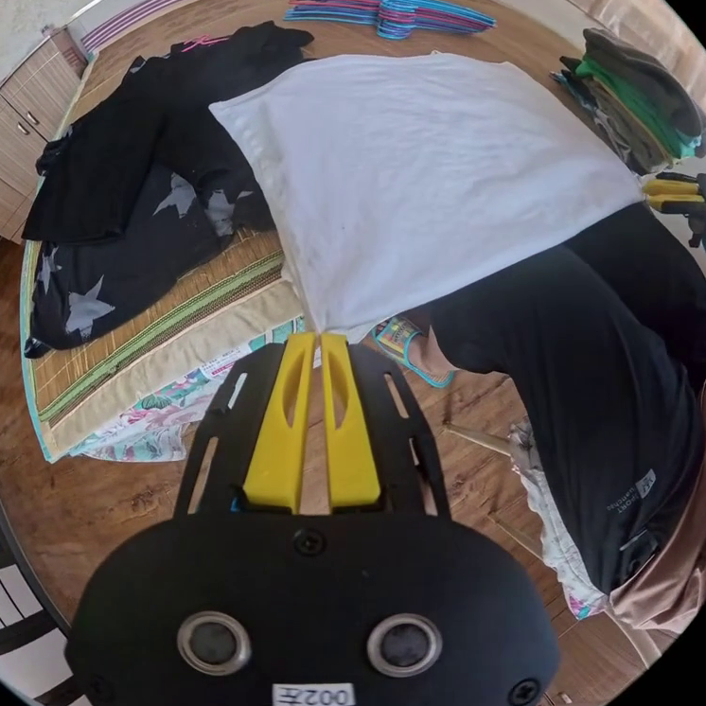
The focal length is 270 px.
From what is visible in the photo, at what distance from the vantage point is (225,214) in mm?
226

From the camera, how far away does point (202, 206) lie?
0.225 metres

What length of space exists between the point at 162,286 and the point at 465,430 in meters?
0.781

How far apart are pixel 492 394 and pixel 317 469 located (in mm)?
630

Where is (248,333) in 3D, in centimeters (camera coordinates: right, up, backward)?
(-9.5, 1.7, -23.2)

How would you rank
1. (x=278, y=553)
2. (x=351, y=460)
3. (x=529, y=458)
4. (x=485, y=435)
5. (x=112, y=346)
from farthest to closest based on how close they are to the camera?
(x=485, y=435) → (x=529, y=458) → (x=112, y=346) → (x=351, y=460) → (x=278, y=553)

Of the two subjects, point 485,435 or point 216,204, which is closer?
point 216,204

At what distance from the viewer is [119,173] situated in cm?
22.5

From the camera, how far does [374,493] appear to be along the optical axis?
65mm

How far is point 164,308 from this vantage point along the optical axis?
8.64 inches

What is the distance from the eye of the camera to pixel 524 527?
83.1 centimetres

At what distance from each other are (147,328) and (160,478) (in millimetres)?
879

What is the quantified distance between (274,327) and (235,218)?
119 mm

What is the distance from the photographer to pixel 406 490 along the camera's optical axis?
0.214 feet

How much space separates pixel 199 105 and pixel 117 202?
192 mm

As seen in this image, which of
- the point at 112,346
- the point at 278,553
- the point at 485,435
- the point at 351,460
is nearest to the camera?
the point at 278,553

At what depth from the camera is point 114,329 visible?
8.52 inches

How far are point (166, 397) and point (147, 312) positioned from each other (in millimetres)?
89

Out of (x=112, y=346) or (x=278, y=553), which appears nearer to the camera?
(x=278, y=553)

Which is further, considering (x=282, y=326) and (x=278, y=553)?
(x=282, y=326)

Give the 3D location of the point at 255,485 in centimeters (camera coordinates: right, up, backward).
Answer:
(-2.4, -3.5, -6.3)

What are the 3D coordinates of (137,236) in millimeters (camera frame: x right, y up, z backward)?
(-247, 133, -227)

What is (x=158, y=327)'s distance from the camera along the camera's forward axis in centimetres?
21.7
